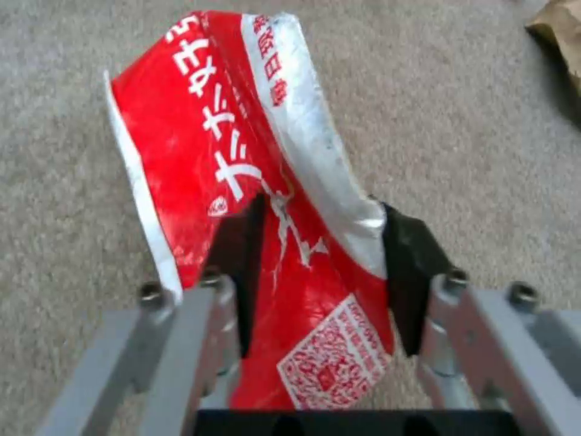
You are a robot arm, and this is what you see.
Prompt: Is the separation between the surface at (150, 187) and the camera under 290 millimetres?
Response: Yes

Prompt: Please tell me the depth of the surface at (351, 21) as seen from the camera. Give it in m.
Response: Approx. 0.246 metres

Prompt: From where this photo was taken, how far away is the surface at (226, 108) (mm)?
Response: Approx. 132 millimetres

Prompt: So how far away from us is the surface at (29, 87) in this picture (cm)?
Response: Approx. 15.0 centimetres

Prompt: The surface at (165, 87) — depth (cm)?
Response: Approx. 13.5 centimetres

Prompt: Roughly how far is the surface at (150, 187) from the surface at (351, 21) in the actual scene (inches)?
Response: Approx. 7.8 inches

